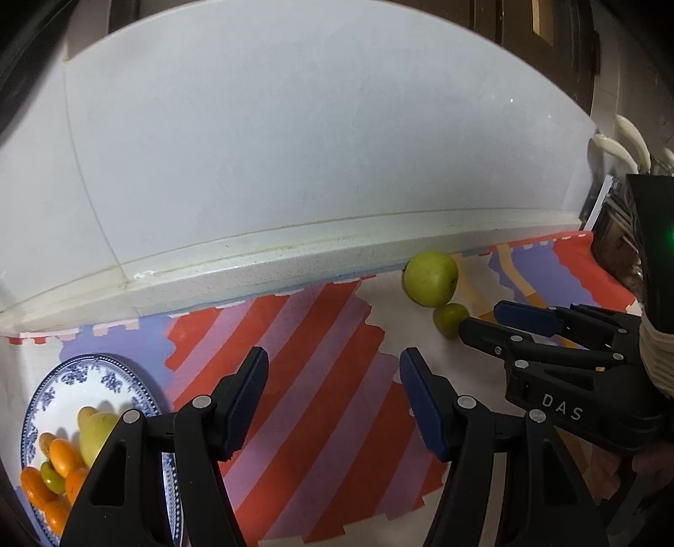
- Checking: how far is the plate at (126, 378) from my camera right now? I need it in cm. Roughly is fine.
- Around 15 centimetres.
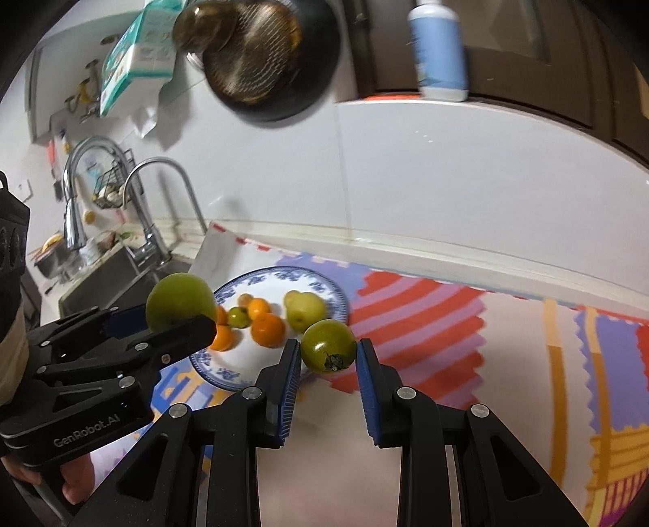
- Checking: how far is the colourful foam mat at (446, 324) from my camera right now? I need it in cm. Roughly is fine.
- Around 28 centimetres.
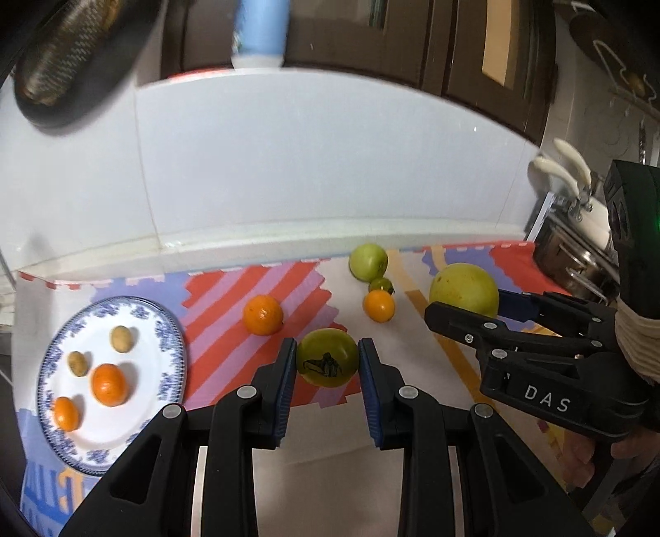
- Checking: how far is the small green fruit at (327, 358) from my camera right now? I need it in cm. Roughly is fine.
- Around 11 centimetres.
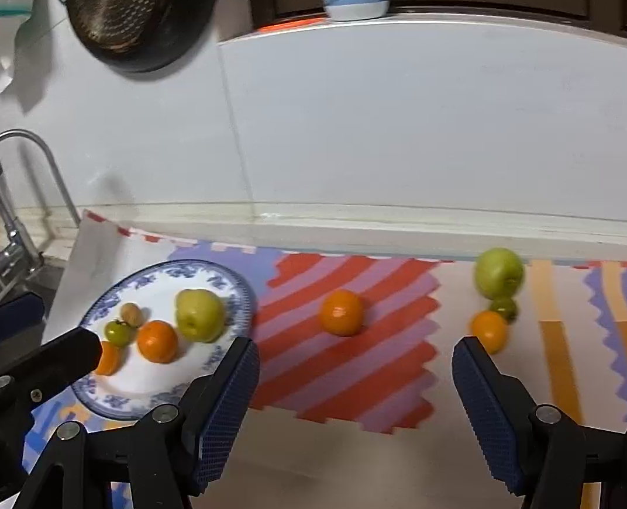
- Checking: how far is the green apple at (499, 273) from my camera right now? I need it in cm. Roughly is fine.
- Around 29 centimetres.
